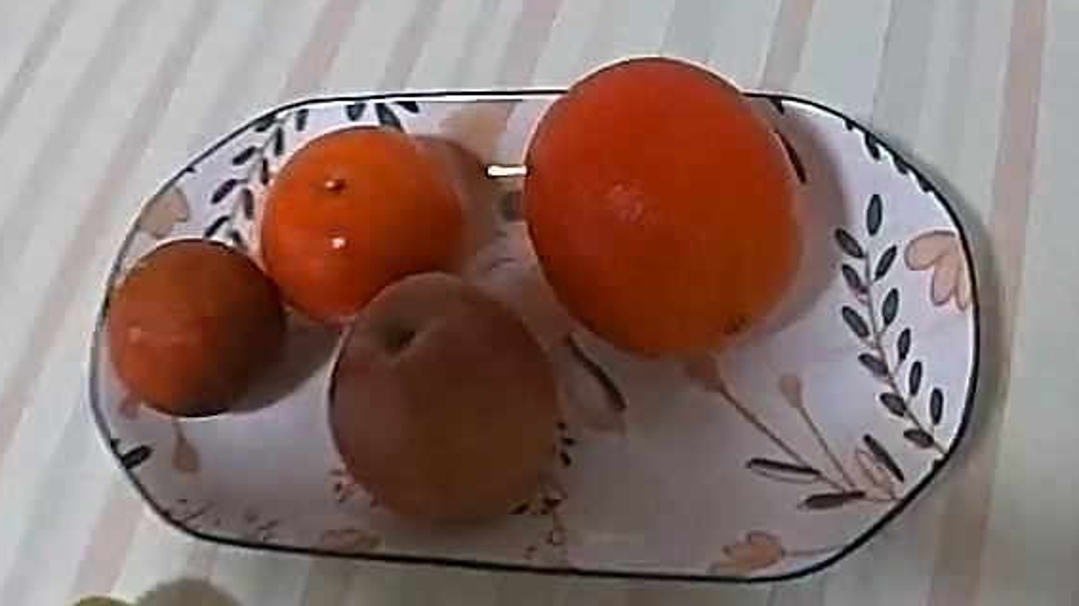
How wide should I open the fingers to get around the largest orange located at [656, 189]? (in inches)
2.9 inches
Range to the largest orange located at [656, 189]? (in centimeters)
30.2 centimeters
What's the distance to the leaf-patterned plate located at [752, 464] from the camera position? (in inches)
13.3 inches
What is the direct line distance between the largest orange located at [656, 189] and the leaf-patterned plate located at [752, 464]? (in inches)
3.4 inches
